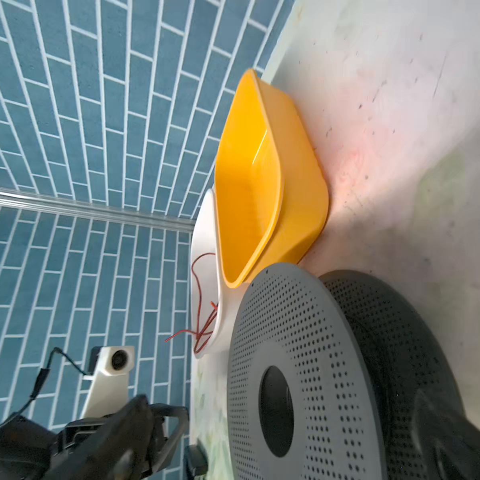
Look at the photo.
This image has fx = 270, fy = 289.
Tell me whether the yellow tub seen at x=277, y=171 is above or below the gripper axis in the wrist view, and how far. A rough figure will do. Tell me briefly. Approximately 42 mm up.
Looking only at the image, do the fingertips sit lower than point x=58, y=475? No.
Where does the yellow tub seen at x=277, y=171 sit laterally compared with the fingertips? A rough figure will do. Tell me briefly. Approximately 1 mm right.
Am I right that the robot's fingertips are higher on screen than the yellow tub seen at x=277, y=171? No.
